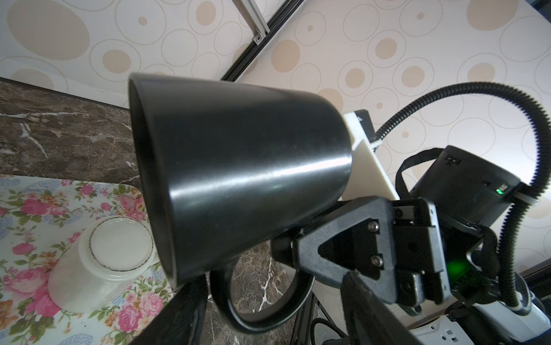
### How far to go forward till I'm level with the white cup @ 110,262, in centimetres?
9.2 cm

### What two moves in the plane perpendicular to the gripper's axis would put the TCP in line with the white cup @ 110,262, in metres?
0.182 m left, 0.094 m down

